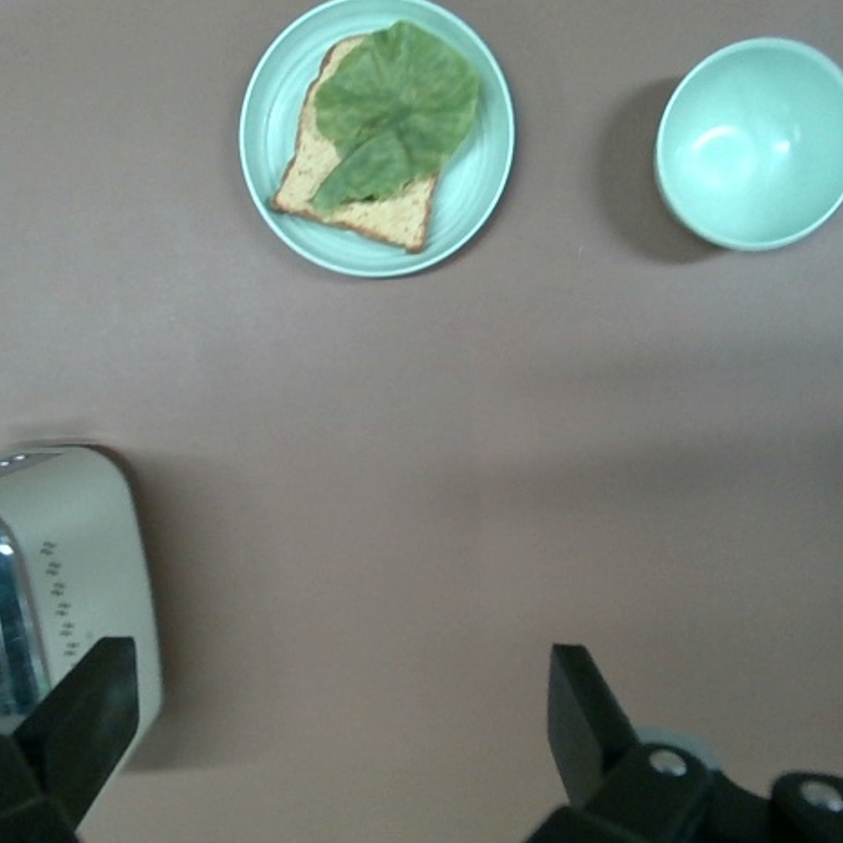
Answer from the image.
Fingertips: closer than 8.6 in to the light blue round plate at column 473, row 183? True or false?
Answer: False
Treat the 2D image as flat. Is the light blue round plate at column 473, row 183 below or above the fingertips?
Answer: Above
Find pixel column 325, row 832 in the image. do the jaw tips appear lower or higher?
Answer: Higher
